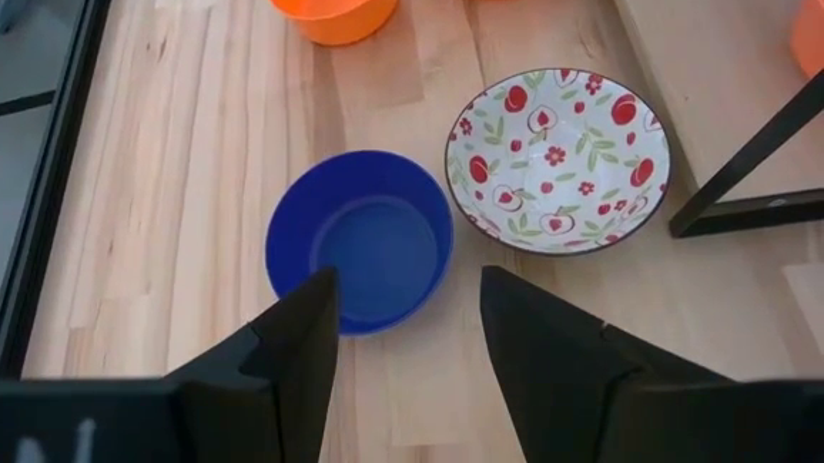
When the gripper slides sideways to push the thin black bar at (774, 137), which side of the gripper leads, left or right, from the camera's view?
right
Would the thin black bar be in the half of this photo touching the neighbouring image if the neighbour went on the right?
yes
